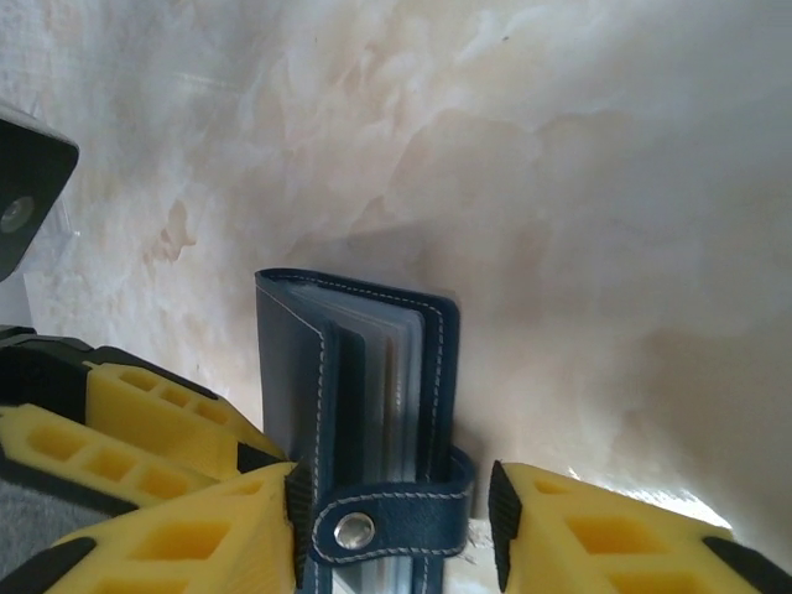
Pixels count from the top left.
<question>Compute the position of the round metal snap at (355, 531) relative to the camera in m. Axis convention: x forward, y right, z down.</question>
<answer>(0.115, -0.010, 0.055)</answer>
